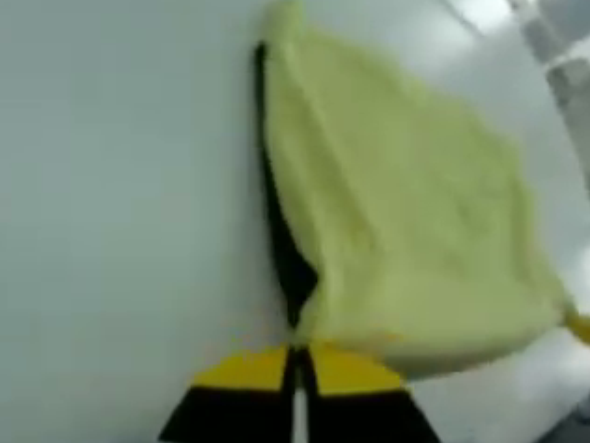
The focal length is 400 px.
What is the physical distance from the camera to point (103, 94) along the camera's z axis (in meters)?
0.147

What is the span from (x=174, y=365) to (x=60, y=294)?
4.7cm

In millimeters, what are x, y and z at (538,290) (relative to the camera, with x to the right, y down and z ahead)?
(219, 67, 309)

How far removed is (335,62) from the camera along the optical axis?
23.5 cm

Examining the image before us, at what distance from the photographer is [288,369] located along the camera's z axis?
0.350 ft

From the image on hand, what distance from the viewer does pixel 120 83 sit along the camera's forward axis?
0.504ft

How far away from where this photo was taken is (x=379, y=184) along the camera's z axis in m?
0.209

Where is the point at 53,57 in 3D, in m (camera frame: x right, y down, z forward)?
(-0.103, -0.067, 0.136)

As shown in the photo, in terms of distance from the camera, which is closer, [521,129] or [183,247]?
[183,247]

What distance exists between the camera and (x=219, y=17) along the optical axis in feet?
0.669

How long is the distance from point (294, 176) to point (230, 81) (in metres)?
0.065

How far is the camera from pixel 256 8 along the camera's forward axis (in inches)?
8.94

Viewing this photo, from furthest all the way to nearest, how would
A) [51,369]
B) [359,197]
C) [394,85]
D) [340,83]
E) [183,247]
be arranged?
[394,85], [340,83], [359,197], [183,247], [51,369]

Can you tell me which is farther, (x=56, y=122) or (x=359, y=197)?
(x=359, y=197)

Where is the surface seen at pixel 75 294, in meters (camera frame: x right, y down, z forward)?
(-0.074, 0.026, 0.119)

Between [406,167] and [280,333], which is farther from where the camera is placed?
[406,167]

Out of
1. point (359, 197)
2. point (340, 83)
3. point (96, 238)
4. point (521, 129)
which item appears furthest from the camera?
point (521, 129)

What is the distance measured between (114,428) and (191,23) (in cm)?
19.3

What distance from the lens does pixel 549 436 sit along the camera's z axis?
0.949 ft

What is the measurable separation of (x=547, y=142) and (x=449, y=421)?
587 millimetres

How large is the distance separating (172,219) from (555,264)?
0.467 metres

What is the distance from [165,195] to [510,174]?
1.080ft

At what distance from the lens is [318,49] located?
228 millimetres
